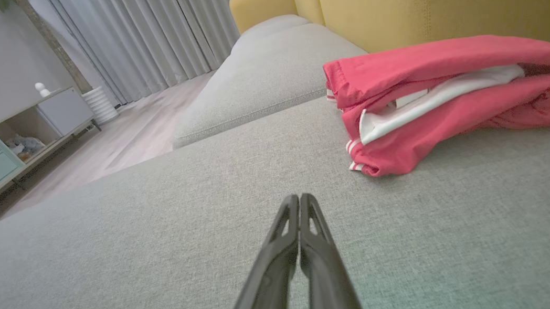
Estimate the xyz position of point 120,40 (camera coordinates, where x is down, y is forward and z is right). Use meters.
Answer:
(-1.398, 3.458, -1.895)

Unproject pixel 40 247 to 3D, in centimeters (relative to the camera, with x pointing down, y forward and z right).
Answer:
(10.8, 30.2, -27.3)

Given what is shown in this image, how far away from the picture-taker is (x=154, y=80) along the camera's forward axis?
3685 millimetres

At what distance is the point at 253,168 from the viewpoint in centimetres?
27.2

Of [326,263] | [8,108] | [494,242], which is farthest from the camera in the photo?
[8,108]

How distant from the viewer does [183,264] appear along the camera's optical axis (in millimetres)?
194

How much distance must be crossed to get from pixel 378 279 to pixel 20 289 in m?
0.334

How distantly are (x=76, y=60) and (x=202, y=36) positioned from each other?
1455 mm

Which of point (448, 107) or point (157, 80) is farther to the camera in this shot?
point (157, 80)

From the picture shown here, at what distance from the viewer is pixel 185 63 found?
11.794 ft

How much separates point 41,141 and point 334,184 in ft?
9.934

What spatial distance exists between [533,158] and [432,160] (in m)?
0.066

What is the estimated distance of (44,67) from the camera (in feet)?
9.333

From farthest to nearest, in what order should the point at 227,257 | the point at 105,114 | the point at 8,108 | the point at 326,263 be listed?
the point at 105,114 → the point at 8,108 → the point at 227,257 → the point at 326,263

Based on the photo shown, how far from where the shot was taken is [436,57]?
189 mm

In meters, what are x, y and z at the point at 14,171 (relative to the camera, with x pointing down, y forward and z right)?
(0.123, 1.895, -1.841)

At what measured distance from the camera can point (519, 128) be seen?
0.188 meters

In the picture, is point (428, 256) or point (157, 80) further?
point (157, 80)

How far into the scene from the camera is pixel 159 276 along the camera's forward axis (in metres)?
0.193

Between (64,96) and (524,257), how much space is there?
323.9 cm

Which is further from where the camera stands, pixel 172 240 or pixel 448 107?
pixel 172 240

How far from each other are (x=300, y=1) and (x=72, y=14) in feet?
9.595

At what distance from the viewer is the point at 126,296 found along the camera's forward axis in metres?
0.189
